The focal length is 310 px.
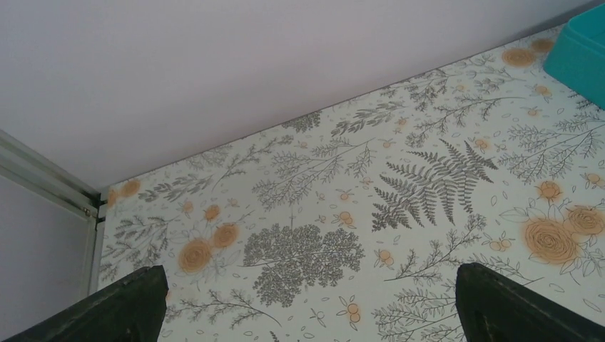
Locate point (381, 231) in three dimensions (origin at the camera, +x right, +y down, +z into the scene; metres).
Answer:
(0.082, 0.064, 0.326)

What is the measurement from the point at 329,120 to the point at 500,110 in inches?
8.40

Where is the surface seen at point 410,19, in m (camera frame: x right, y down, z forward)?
(0.131, -0.185, 0.377)

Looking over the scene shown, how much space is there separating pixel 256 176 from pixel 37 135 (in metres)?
0.267

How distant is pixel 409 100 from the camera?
0.417 m

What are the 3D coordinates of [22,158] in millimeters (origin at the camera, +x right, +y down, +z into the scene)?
(-339, -14, 368)

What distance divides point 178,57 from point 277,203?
201 millimetres

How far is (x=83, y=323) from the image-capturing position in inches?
2.42

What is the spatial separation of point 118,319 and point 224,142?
1.320 ft

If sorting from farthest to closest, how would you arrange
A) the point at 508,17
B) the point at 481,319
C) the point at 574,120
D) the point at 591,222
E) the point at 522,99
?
1. the point at 508,17
2. the point at 522,99
3. the point at 574,120
4. the point at 591,222
5. the point at 481,319

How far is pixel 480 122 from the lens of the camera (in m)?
0.375

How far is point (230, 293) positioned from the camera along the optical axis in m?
0.321

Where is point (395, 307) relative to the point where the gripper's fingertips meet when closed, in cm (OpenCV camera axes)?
(8.3, 9.2, 18.8)

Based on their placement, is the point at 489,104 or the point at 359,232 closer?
the point at 359,232

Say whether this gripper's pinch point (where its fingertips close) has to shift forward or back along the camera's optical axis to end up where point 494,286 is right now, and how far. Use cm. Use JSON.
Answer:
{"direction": "back", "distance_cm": 2.0}

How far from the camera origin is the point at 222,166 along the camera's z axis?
42.0cm

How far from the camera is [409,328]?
27.1 cm

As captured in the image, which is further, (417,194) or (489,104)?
(489,104)

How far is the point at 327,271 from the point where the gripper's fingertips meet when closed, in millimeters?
230

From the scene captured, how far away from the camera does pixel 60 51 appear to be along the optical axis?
306 millimetres

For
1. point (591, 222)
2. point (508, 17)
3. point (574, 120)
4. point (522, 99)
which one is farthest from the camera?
point (508, 17)

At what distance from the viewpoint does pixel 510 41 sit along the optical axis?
0.450m

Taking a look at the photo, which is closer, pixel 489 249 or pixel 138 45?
pixel 489 249

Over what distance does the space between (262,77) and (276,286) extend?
0.250m

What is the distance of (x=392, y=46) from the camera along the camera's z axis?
403mm

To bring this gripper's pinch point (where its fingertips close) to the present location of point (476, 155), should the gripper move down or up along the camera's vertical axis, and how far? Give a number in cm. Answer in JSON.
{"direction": "up", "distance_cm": 5.1}

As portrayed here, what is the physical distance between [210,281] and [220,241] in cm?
4.5
